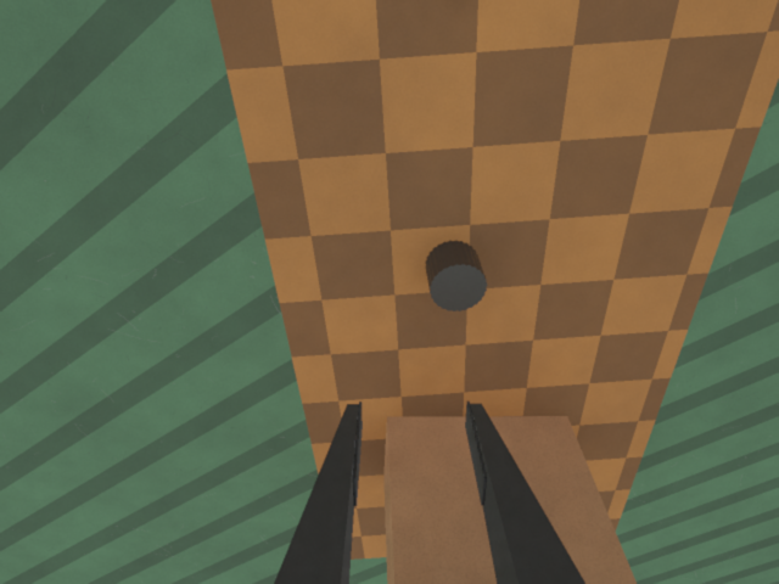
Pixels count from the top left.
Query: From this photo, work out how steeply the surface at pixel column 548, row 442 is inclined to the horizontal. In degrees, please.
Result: 90
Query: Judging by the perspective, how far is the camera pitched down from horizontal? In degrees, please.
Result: 55
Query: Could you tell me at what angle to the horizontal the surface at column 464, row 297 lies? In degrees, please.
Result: 0
